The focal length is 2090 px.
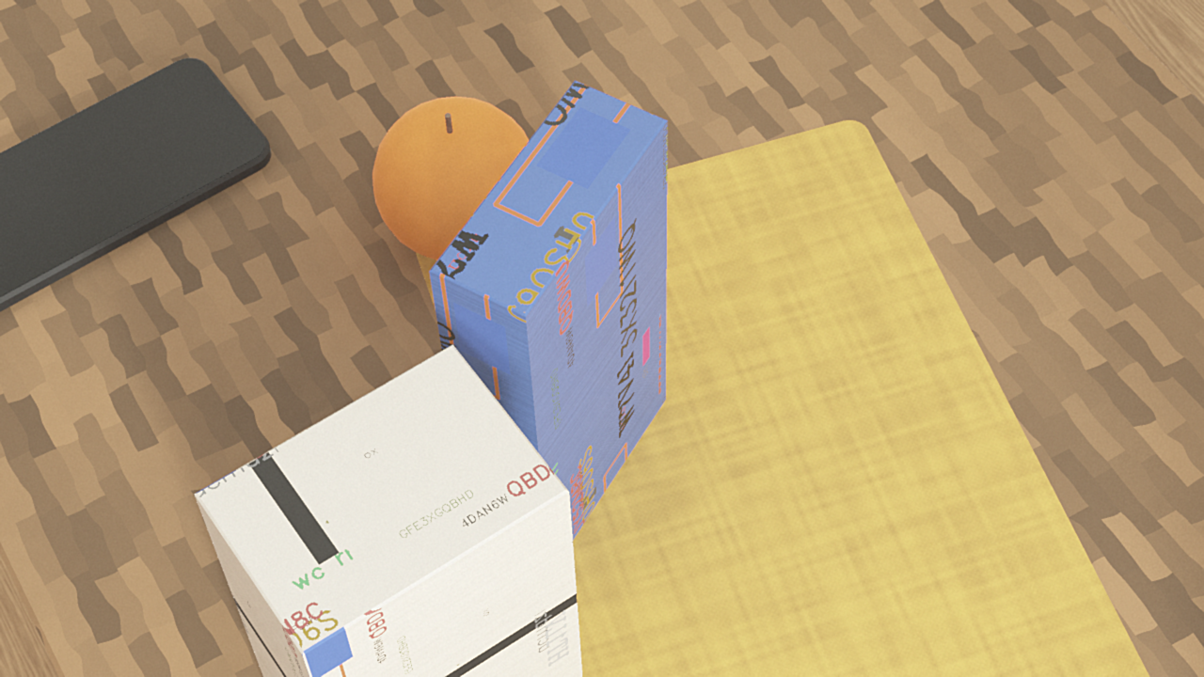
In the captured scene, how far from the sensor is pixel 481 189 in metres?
0.839

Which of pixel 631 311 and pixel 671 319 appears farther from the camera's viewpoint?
pixel 671 319

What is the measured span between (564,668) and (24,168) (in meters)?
0.354

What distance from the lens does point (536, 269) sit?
2.180ft

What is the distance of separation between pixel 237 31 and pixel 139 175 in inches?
3.76

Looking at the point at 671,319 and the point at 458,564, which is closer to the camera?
the point at 458,564

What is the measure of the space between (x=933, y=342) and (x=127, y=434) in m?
0.330

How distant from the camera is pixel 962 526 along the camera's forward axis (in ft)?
2.664

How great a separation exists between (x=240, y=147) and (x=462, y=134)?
0.406ft

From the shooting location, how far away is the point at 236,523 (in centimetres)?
62.7

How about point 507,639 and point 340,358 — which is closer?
point 507,639

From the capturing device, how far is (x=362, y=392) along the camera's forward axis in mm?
852

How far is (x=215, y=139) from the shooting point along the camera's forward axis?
0.916 meters

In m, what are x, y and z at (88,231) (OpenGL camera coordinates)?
(-0.218, 0.045, -0.890)

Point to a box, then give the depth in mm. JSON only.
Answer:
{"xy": [569, 289], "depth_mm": 681}

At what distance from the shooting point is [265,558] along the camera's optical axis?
2.034ft

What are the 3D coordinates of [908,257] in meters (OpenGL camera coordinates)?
(0.129, 0.034, -0.883)

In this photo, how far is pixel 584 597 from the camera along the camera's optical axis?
2.620 feet
